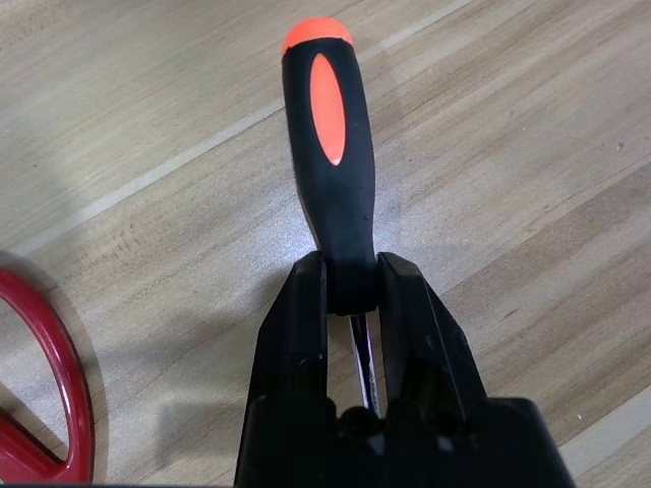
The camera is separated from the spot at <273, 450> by 5.6 centimeters.
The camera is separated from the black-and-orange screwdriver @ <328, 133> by 11.0 centimeters.
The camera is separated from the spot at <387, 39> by 13.4 centimeters.
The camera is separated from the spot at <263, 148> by 13.0 centimeters.
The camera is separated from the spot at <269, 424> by 6.0 centimeters.
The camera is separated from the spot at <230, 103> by 13.2 centimeters.
